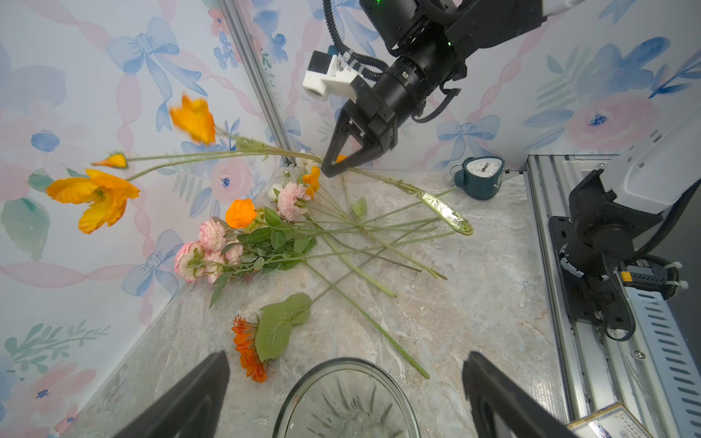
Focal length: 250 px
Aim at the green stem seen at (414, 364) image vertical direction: Down.
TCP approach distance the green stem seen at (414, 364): 17.4 centimeters.
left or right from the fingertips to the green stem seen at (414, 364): Right.
